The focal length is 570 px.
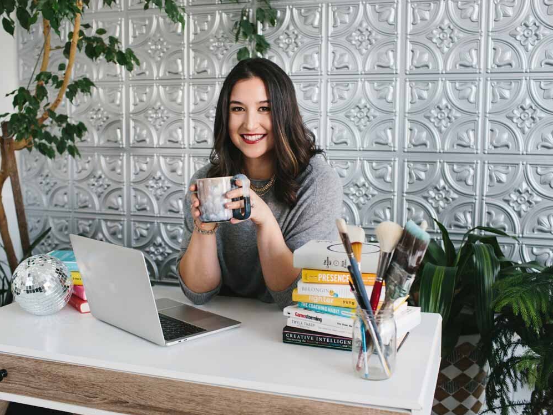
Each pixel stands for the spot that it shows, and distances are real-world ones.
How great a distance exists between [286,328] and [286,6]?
195 centimetres

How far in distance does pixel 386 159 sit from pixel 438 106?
1.10 feet

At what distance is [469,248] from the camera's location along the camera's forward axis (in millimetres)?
2378

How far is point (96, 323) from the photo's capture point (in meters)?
1.48

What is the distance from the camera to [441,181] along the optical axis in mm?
2702

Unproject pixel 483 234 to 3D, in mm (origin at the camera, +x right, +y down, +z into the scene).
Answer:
(948, 126, 2666)

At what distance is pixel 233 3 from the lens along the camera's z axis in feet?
9.49

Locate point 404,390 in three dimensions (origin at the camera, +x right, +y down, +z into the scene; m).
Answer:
(0.24, 0.34, 1.07)

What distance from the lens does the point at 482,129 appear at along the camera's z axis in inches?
104

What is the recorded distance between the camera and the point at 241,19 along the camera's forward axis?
112 inches

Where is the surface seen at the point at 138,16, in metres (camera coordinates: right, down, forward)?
(-0.74, -1.03, 3.06)

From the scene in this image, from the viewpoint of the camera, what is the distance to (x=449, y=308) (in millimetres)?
2154

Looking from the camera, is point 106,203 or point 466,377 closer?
point 466,377

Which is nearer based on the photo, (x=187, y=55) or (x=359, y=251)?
(x=359, y=251)

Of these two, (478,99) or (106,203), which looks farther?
(106,203)

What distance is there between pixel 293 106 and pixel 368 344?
3.13ft

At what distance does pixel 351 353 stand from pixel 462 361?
1218 millimetres

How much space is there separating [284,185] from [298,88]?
1.15 m

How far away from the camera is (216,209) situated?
4.44ft

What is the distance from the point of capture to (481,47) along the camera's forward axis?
8.50ft

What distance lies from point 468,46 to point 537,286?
121cm

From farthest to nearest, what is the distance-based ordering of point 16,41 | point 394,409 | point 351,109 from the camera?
point 16,41 > point 351,109 > point 394,409

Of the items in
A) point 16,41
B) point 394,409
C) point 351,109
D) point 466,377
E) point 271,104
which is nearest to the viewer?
point 394,409
